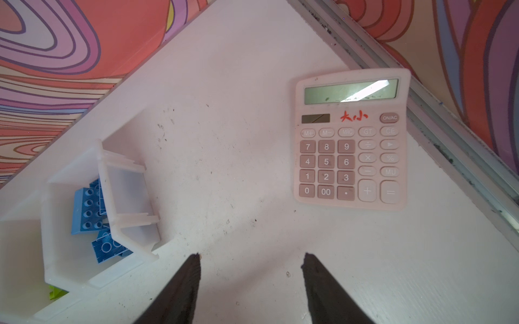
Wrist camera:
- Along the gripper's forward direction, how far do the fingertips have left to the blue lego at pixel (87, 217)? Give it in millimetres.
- The blue lego at pixel (87, 217) is 154 millimetres ahead.
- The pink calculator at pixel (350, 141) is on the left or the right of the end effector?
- From what I can see, right.
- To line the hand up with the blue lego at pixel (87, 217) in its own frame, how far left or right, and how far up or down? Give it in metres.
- The sideways and vertical offset from the gripper's axis to the blue lego at pixel (87, 217) is 0.246 metres left and 0.112 metres down.
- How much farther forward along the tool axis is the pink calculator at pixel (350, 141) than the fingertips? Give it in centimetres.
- Roughly 13.7 centimetres.
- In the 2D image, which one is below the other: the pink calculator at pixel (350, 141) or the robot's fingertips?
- In the 2D image, the robot's fingertips are below the pink calculator at pixel (350, 141).
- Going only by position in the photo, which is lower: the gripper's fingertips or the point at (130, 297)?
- In the photo, the point at (130, 297) appears lower than the gripper's fingertips.
